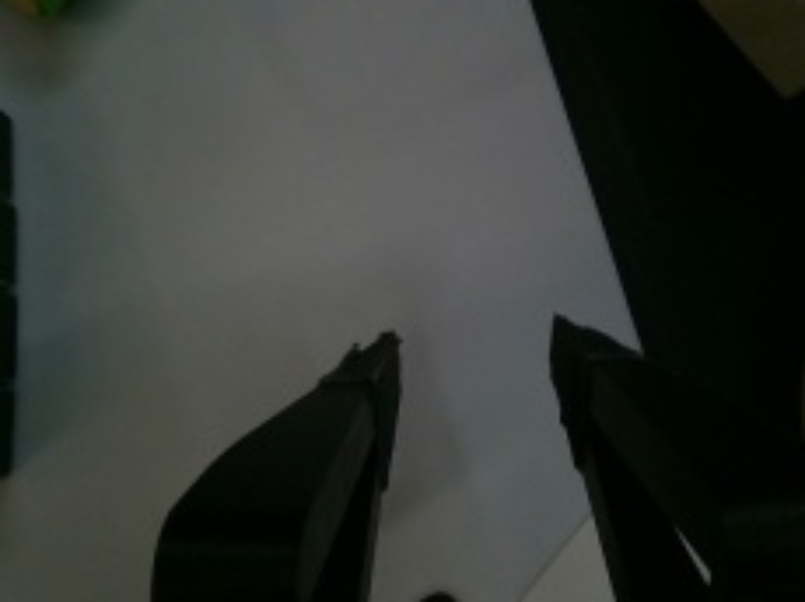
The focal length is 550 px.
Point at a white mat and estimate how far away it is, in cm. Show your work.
Position in the image: (316, 155)
Edge pixels: (19, 287), (621, 287)
Apparent size = 621 − 19 = 602 px
True size ≈ 21.0 cm
Distance = focal length × true size / apparent size = 550 × 21.0 / 602 = 19.2 cm
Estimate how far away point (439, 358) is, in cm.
19.8
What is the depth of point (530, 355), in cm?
20.5
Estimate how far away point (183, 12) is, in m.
0.198
